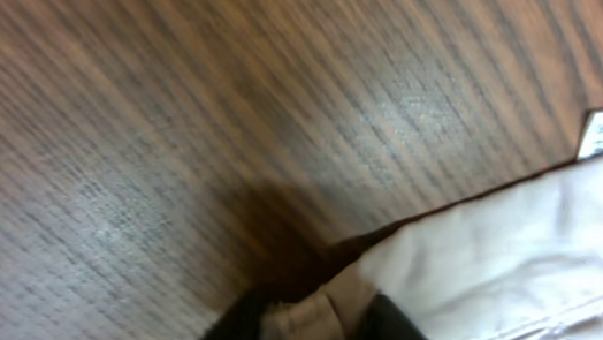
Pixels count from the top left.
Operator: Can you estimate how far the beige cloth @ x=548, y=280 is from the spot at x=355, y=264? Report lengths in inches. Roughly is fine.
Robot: 2in
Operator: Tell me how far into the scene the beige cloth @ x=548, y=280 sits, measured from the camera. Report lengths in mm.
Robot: 94mm
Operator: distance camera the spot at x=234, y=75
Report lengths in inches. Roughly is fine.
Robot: 3in
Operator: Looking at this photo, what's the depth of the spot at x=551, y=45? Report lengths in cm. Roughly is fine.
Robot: 8cm
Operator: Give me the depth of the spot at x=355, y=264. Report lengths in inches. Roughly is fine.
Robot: 4in
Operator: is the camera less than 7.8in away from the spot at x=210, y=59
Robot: yes
